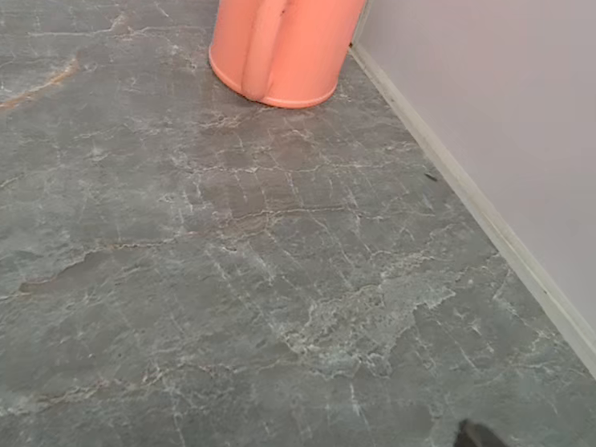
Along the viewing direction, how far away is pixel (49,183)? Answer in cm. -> Depth: 25.7 centimetres.
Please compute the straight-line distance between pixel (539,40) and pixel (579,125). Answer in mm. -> Just about 52 millimetres.
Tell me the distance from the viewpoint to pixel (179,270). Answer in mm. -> I'd estimate 246 millimetres.
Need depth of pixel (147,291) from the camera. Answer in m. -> 0.234 metres from the camera.
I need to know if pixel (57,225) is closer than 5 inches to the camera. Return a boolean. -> False
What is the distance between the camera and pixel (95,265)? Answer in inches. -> Maybe 9.2 inches.
